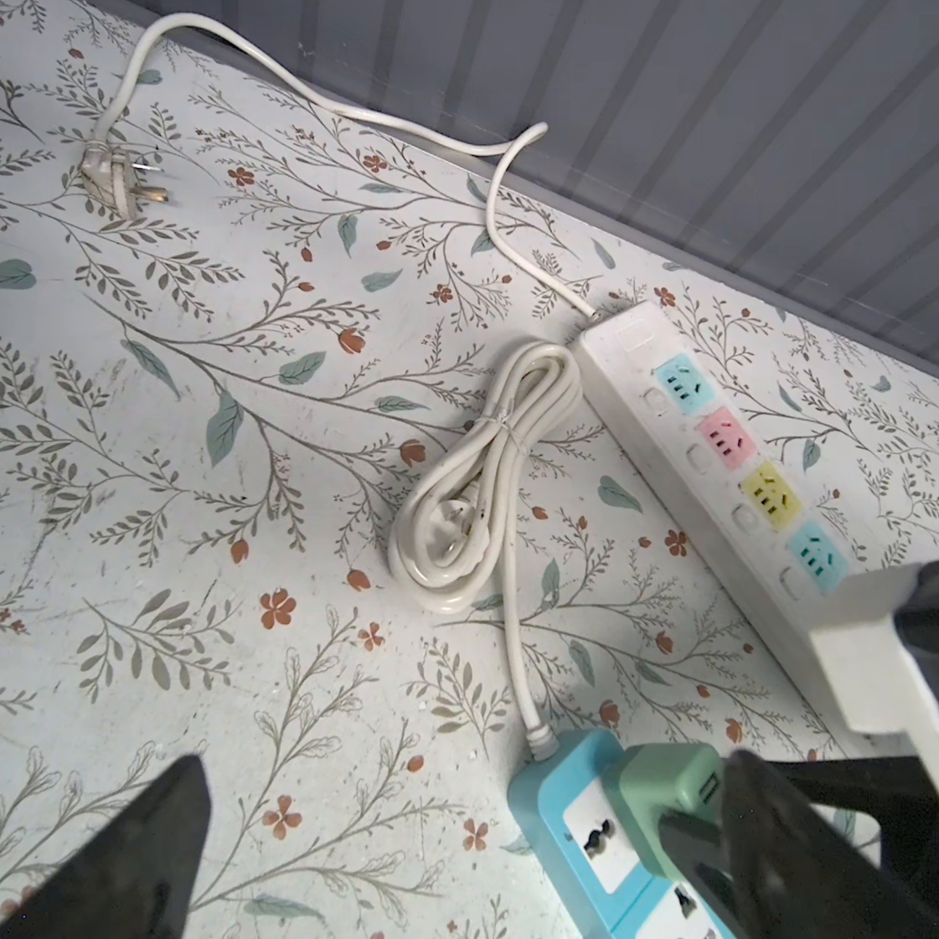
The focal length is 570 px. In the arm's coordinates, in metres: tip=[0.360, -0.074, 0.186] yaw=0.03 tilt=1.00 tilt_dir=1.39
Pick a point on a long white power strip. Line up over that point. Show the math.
Long white power strip: pixel (767, 544)
Where the gripper would land: (333, 795)
Offset right in the image ~ 0.237 m
Offset up in the image ~ 0.118 m
Image right, in the arm's axes = (cos(yaw), sin(yaw)) = (cos(0.03), sin(0.03)) = (1.000, 0.030)
Image up, in the arm's axes = (-sin(yaw), cos(yaw)) = (-0.030, 1.000)
Move = offset right * image right + offset up * image up = 0.237 * (1.000, 0.030) + 0.118 * (-0.030, 1.000) = (0.233, 0.125) m
Goal = tip + move = (0.360, -0.074) + (0.233, 0.125) = (0.593, 0.051) m
Distance to move = sqrt(0.233**2 + 0.125**2) = 0.264 m
Lined up before moving (within 0.02 m)? 0.264 >= 0.02, so no
